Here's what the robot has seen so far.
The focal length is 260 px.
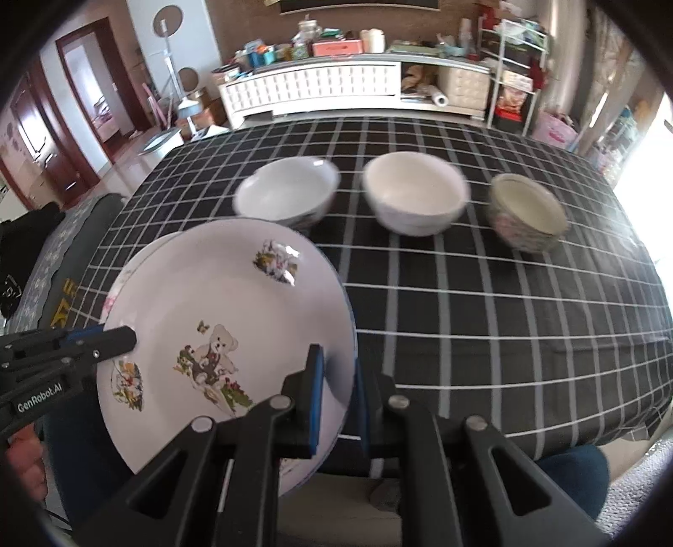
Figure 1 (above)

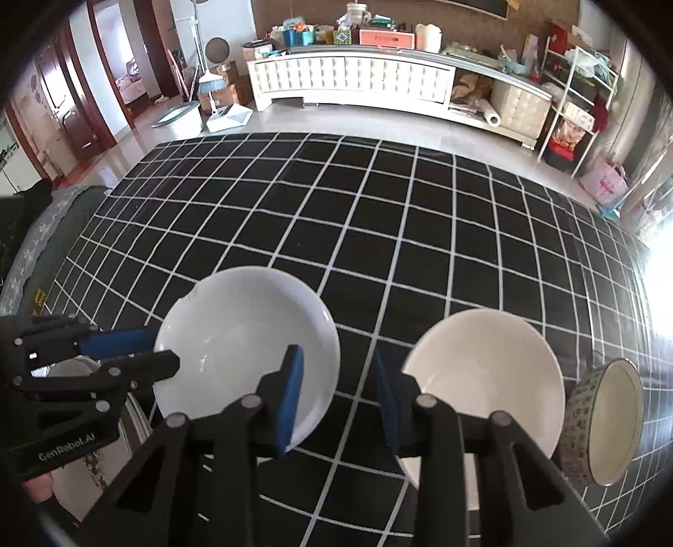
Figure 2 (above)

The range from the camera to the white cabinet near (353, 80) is 106.9 cm.
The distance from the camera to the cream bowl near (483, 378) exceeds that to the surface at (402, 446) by 7.4 cm.
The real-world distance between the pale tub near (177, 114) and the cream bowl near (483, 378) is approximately 179.2 cm.
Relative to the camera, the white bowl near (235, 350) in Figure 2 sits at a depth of 16.1 cm.
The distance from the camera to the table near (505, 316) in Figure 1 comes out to 21.7 cm.
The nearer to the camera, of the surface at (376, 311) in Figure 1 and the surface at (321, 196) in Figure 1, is the surface at (376, 311) in Figure 1.
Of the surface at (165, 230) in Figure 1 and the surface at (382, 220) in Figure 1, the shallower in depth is the surface at (382, 220) in Figure 1.
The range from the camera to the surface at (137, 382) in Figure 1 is 13.4 cm.
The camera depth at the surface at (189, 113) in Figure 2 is 108.1 cm.
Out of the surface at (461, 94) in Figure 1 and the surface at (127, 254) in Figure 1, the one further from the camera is the surface at (461, 94) in Figure 1.
